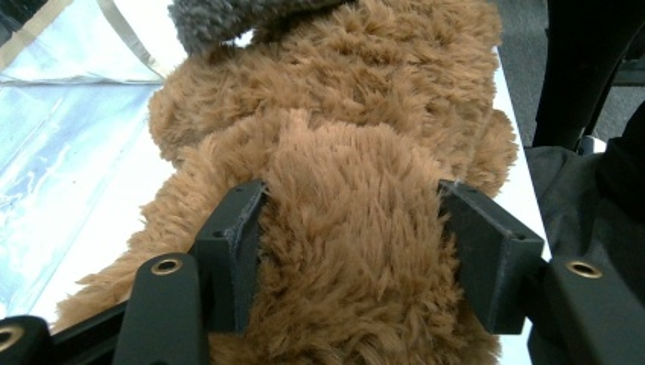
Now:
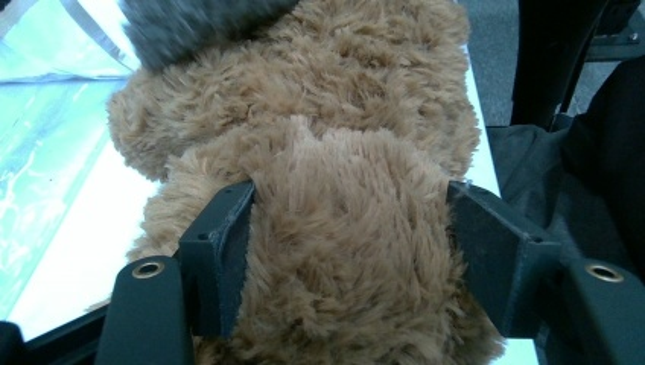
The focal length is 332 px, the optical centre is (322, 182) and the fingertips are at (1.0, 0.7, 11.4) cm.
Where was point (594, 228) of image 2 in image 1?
[638, 257]
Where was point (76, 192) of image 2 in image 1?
[100, 194]
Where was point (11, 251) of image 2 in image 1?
[29, 254]
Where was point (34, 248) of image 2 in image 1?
[54, 251]
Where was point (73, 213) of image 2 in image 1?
[97, 215]
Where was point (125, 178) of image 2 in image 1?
[150, 182]
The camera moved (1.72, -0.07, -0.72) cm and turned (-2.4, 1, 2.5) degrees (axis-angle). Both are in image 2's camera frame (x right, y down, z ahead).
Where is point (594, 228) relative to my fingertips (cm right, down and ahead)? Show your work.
Same point in image 1: (638, 257)
Lens distortion: small
Without the rotation = (638, 257) rotated by (2.4, -1, -2.5) degrees = (627, 228)
Disparity in x = 627 − 594 = 33 px
Pixels from centre = 627 − 322 = 305 px
Depth = (focal length × move right − pixels from centre × move ahead) / disparity = (332 × 1.72 − 305 × (-0.72)) / 33 = (571.04 − (-219.6)) / 33 = 790.64 / 33 = 24.0 cm
Right of the camera ≈ 19.9 cm
Down from the camera ≈ 3.4 cm
From the fingertips = (right, down, depth) − fingertips = (19.9, 3.4, 24.0) − (1.0, 0.7, 11.4) = (18.9, 2.7, 12.6) cm
Would closing now pinch that exact spot? no
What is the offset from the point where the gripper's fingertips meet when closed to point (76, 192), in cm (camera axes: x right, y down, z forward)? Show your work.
Same point in image 1: (100, 194)
Lens distortion: small
Without the rotation = (100, 194) rotated by (2.4, -1, -2.5) degrees = (92, 190)
Disparity in x = 92 − 76 = 16 px
Pixels from centre = 92 − 322 = -230 px
Depth = (focal length × move right − pixels from centre × move ahead) / disparity = (332 × 1.72 − (-230) × (-0.72)) / 16 = (571.04 − 165.6) / 16 = 405.44 / 16 = 25.3 cm
Right of the camera ≈ -19.0 cm
Down from the camera ≈ 0.8 cm
From the fingertips = (right, down, depth) − fingertips = (-19.0, 0.8, 25.3) − (1.0, 0.7, 11.4) = (-20.0, 0.1, 13.9) cm
Would closing now pinch that exact spot? no
